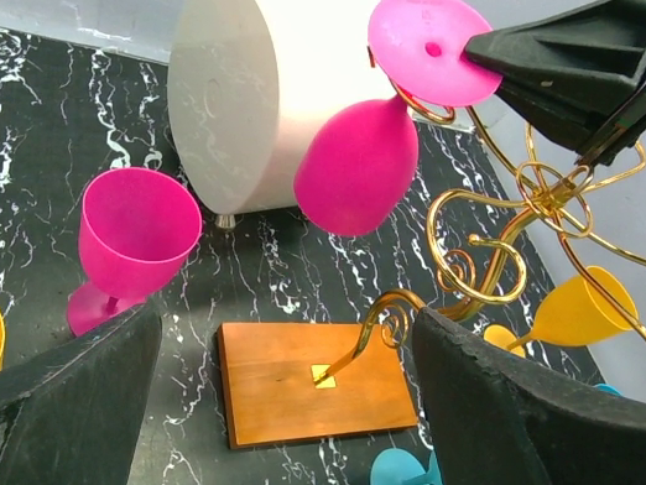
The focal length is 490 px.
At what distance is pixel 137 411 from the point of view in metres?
0.126

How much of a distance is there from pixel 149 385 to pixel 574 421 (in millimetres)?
111

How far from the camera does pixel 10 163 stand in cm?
48.1

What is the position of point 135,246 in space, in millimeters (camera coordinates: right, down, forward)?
(-160, 4, 402)

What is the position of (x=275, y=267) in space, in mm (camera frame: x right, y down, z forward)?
(-57, 30, 576)

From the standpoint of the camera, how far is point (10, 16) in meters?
0.581

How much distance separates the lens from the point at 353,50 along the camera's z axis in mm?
448

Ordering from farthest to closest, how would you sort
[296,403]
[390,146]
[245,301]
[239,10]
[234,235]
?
[234,235] > [245,301] > [296,403] > [239,10] > [390,146]

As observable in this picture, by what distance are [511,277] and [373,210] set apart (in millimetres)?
536

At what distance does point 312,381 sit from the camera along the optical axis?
0.492 metres

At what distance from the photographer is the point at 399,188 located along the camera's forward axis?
0.336 m

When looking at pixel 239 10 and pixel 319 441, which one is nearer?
pixel 239 10

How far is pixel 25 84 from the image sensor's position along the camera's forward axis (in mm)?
545

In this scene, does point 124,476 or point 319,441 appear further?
point 319,441

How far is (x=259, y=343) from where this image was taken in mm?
487

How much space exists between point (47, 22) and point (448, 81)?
58.5cm

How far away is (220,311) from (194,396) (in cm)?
9.7

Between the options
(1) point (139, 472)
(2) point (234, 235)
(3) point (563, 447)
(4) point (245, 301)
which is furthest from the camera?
(2) point (234, 235)

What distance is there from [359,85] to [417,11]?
193mm

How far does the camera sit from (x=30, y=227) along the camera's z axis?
17.91 inches

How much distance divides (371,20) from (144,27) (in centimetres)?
52.6

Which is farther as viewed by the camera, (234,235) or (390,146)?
(234,235)

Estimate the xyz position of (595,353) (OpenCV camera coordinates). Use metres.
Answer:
(0.436, 0.178, 0.796)
